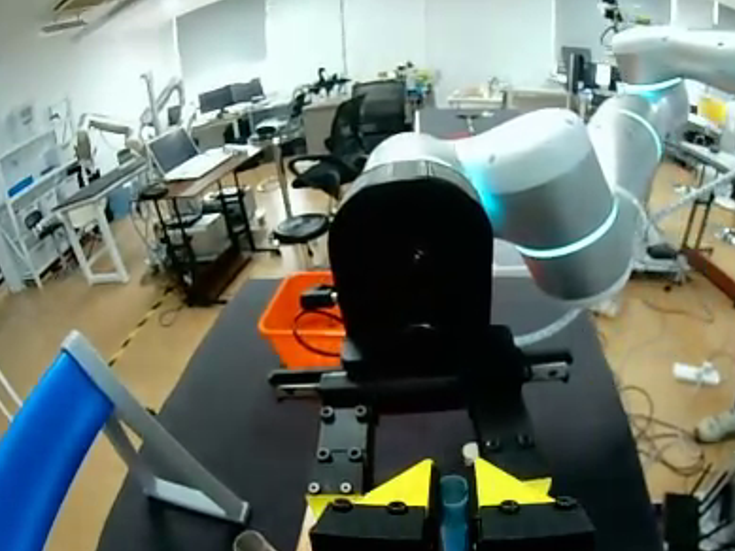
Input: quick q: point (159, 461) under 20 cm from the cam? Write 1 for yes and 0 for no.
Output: 0
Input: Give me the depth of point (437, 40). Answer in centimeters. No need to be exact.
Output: 429 cm
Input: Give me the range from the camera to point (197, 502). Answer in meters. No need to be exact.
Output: 0.40 m
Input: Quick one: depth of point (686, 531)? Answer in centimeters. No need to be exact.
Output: 68 cm
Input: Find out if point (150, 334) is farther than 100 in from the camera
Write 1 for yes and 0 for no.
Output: 0
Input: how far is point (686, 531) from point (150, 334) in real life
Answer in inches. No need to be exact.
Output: 103 in
